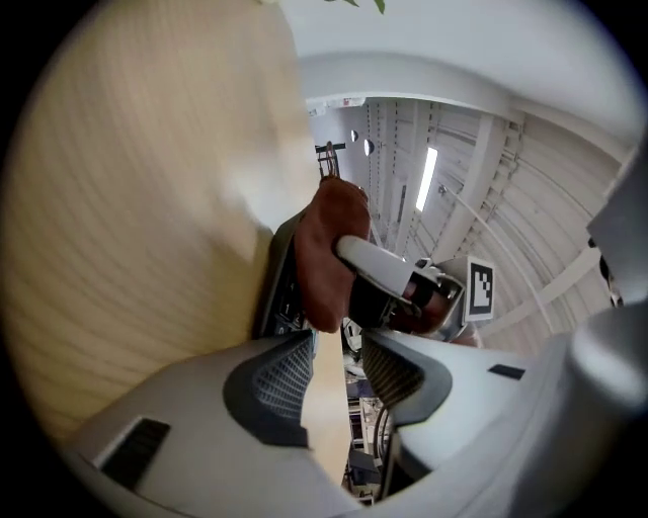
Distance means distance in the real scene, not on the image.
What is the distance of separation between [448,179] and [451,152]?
0.510m

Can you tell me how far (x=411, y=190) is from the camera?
3.342 m

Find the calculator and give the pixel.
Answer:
[275,296]

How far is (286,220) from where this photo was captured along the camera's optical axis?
178 mm

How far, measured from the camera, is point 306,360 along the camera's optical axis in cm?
9.6

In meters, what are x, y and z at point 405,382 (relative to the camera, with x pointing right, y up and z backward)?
(0.036, -0.067, -0.060)

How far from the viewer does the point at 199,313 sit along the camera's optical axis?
1.99 inches

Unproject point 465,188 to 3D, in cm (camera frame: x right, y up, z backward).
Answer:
(182.2, 91.0, -167.1)

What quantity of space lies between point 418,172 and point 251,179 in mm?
3951

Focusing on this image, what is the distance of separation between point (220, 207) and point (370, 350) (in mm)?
131

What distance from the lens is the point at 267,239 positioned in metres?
0.126

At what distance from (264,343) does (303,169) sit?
0.339 m

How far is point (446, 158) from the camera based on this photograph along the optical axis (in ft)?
7.204

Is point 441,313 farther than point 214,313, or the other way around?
point 441,313

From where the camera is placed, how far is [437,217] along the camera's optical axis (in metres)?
2.790

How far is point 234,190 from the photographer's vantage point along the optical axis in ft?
0.276

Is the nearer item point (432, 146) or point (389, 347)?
point (389, 347)

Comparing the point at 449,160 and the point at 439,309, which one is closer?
the point at 439,309
